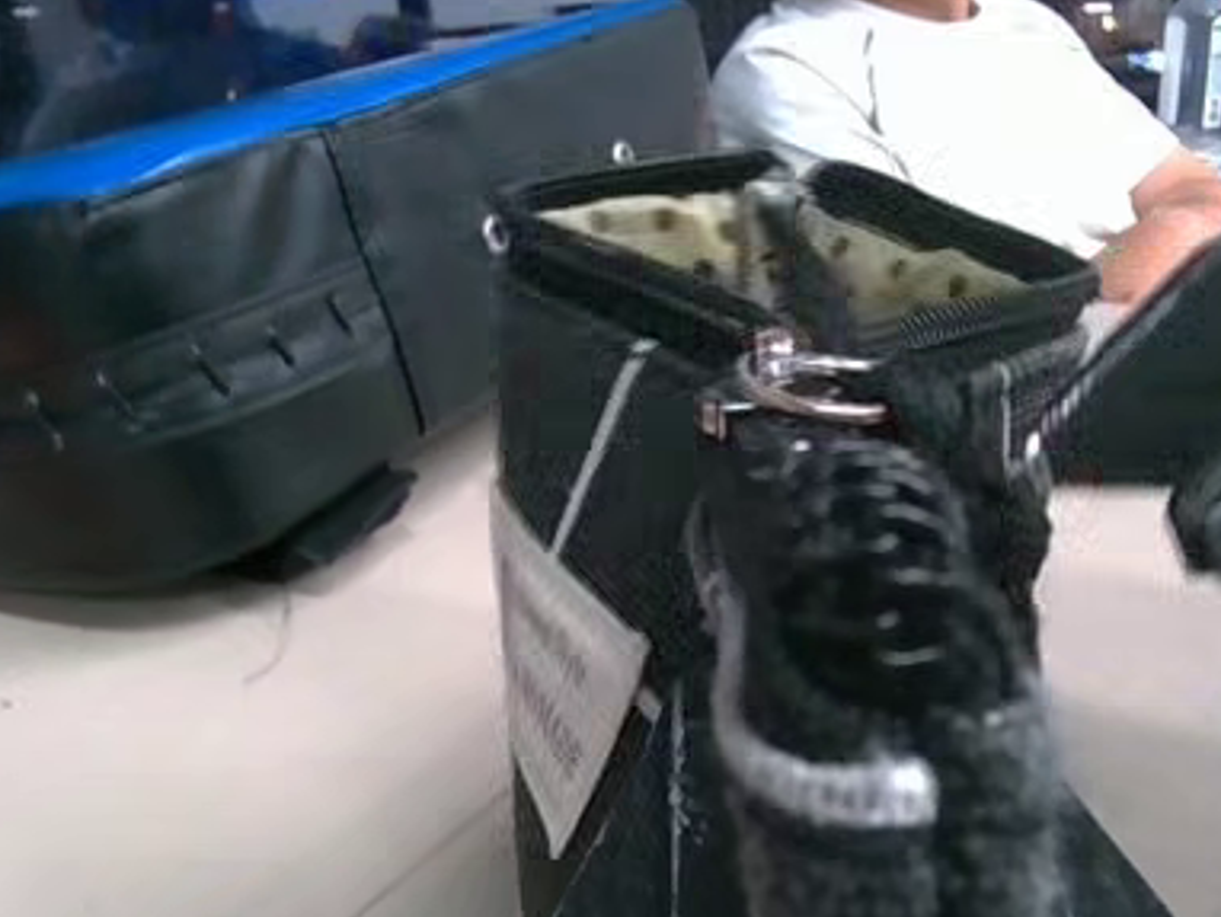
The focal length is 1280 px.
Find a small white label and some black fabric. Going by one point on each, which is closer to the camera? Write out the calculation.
Small white label: at (570, 653), depth ~ 13.3 cm
Black fabric: at (100, 394), depth ~ 34.0 cm
Depths: 13.3 < 34.0
Closer to the camera: small white label
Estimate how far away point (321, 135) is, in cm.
37.2
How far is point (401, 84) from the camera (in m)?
0.420
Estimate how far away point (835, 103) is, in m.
0.915
